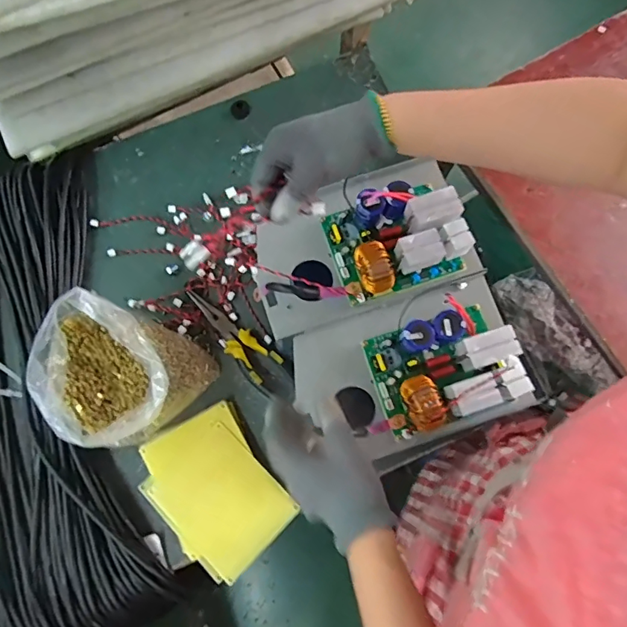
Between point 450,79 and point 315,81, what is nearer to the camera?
point 315,81

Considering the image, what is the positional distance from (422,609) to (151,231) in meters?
0.580

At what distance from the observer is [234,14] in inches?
26.21

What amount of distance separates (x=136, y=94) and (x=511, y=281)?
0.838 m

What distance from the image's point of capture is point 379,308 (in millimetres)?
580

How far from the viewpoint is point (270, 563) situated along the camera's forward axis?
51.11 inches

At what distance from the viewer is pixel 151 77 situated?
665 millimetres

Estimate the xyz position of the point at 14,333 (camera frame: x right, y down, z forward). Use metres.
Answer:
(-0.416, 0.027, 0.661)

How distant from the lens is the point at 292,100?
0.752 m

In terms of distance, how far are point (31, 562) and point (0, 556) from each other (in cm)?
3.9

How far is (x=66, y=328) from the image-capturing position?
1.857ft

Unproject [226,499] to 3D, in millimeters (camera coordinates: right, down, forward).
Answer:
(-110, 237, 607)

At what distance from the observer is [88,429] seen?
53.6cm

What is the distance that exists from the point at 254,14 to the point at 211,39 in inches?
2.82

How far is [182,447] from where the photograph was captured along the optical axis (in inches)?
24.34

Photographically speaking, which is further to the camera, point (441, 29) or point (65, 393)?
point (441, 29)

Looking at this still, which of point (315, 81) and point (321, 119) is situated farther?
point (315, 81)

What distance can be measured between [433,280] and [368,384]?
0.152 meters

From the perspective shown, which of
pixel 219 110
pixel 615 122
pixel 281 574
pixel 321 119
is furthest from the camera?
pixel 281 574

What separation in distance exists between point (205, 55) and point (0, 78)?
26.7cm

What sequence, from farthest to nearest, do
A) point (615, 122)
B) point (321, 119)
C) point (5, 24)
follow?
point (5, 24) > point (321, 119) > point (615, 122)

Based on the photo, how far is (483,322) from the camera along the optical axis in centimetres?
58.3

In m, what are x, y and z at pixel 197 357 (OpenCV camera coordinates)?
(-0.152, 0.057, 0.623)
